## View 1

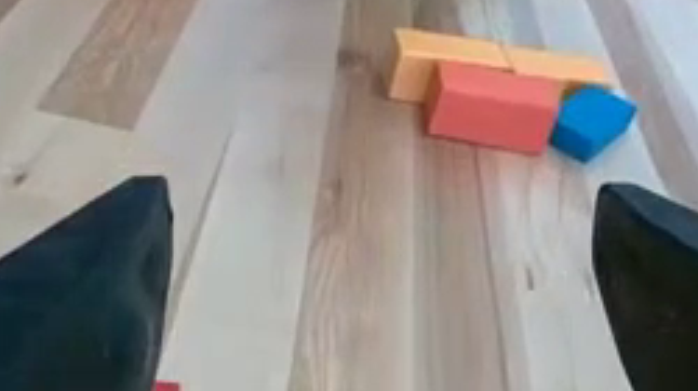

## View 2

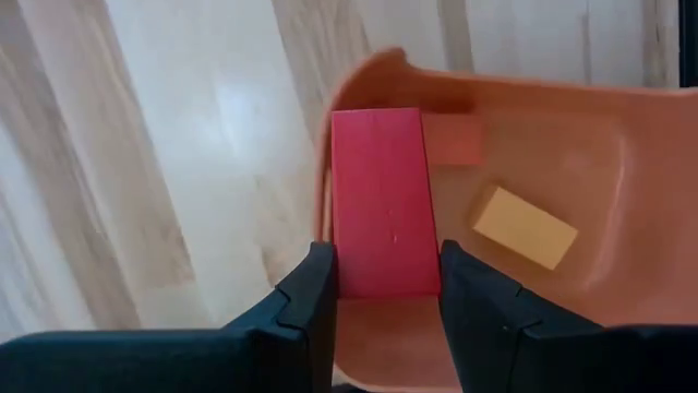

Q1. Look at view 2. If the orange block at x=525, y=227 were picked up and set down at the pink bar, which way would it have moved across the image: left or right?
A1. left

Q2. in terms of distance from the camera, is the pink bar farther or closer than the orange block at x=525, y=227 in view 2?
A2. closer

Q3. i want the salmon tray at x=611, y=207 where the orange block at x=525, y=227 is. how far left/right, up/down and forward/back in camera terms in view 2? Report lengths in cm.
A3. 6.4 to the left, 1.2 down and 1.4 back

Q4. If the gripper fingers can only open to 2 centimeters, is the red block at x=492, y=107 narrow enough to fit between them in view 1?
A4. no

